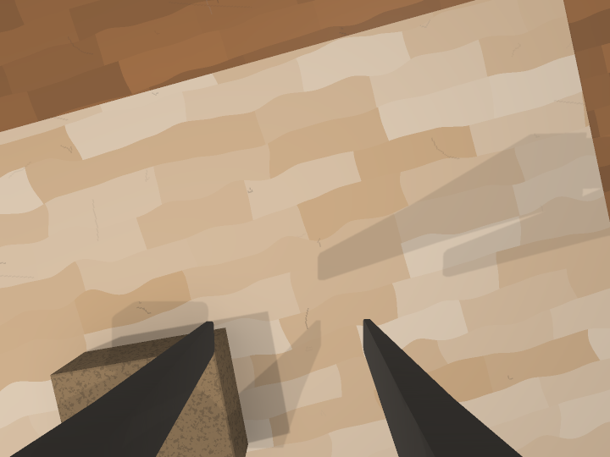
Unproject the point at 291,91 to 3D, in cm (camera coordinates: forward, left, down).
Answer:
(18.9, 0.8, -7.8)

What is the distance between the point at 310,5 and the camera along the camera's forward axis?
18.7 cm

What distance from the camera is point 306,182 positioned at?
192 millimetres

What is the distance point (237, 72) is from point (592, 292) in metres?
0.248

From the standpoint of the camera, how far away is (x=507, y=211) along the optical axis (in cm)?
19.5

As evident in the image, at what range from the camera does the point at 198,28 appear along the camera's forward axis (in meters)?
0.187

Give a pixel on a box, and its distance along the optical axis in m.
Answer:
(202, 415), 0.171 m

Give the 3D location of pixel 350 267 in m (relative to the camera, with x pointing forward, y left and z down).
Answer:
(0.196, -0.027, 0.023)

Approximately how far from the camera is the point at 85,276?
19.5cm

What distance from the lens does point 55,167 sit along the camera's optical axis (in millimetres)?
190

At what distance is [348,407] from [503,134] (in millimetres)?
187

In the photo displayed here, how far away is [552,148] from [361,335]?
0.516 ft

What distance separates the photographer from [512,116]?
7.51 inches

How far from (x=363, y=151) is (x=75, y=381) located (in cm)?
19.7

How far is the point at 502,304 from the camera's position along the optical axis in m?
0.198
